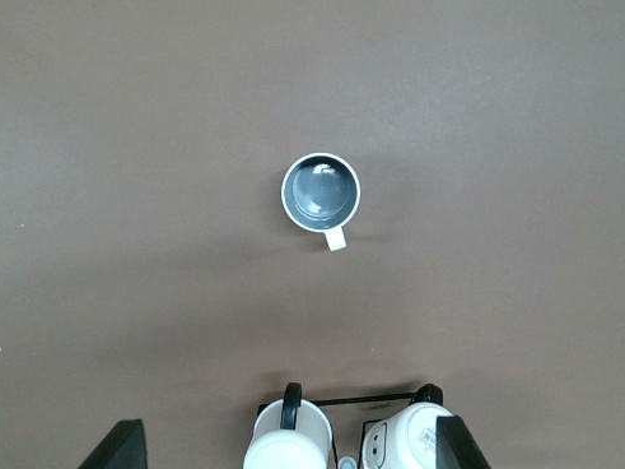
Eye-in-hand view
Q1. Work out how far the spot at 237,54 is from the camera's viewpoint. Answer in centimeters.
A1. 59.4cm

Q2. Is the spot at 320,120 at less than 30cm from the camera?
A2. No

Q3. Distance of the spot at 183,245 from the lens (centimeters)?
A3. 63.4cm

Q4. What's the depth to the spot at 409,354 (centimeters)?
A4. 64.0cm

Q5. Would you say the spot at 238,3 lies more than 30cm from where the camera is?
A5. Yes

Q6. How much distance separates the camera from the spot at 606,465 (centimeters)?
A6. 64.8cm

